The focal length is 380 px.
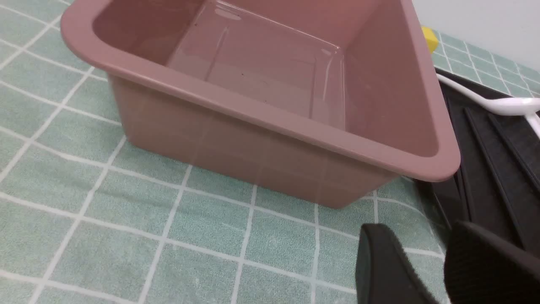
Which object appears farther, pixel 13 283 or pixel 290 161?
pixel 290 161

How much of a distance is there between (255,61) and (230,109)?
0.202 m

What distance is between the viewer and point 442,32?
60.8 cm

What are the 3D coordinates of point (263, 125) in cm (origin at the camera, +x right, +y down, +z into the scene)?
(-0.4, -1.6, 19.1)

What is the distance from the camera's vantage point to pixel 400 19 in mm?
349

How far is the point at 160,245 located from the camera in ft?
0.720

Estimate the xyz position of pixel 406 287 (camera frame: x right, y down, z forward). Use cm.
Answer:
(3.0, 3.0, 8.6)

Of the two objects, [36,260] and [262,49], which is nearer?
[36,260]

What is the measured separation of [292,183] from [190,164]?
0.072 metres

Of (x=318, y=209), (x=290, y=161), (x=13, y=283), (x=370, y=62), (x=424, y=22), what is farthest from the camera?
(x=424, y=22)

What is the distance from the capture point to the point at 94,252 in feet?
0.673

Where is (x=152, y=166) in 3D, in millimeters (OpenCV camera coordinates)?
(-80, 7, 253)

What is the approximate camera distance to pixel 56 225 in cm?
20.8

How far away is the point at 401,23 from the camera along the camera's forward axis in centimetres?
34.2

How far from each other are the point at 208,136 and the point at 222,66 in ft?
0.472

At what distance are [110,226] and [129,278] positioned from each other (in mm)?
33

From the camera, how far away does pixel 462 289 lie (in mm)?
107

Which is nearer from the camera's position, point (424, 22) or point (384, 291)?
point (384, 291)

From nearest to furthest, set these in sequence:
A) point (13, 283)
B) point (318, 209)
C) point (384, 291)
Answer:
point (384, 291), point (13, 283), point (318, 209)

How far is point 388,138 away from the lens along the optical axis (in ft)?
0.920

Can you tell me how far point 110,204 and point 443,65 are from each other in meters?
0.473

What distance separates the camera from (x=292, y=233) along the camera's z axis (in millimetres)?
256

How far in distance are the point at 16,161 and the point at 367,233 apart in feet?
0.695
